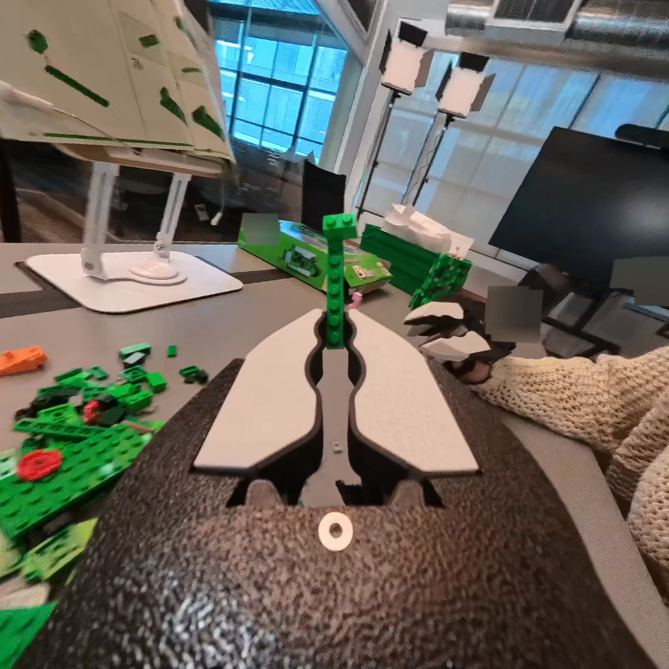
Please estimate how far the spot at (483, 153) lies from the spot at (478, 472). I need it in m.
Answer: 4.725 metres
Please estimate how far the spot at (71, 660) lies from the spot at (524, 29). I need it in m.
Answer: 4.118 metres
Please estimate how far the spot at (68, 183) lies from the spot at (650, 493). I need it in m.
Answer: 4.378 metres
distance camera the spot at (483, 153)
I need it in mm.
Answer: 3694 millimetres
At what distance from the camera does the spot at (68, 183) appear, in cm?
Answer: 291.4 centimetres
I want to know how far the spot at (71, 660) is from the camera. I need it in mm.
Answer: 37 millimetres
